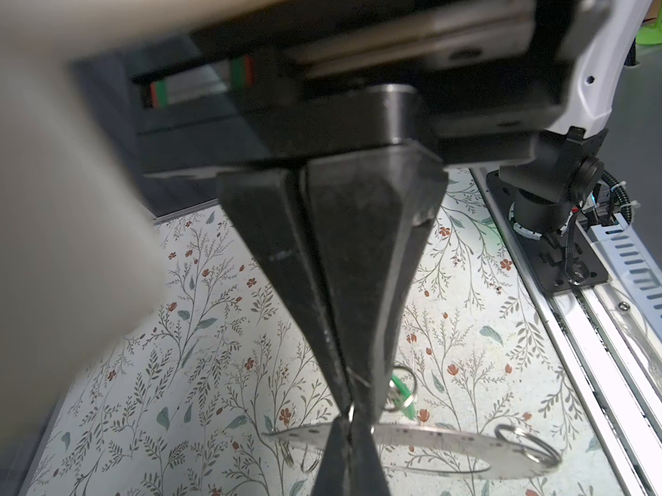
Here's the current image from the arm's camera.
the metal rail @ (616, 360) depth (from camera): 29.7 centimetres
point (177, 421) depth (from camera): 42.6 centimetres
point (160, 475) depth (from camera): 39.3 centimetres
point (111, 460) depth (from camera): 42.9 centimetres
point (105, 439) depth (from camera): 44.9 centimetres
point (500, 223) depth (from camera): 41.8 centimetres
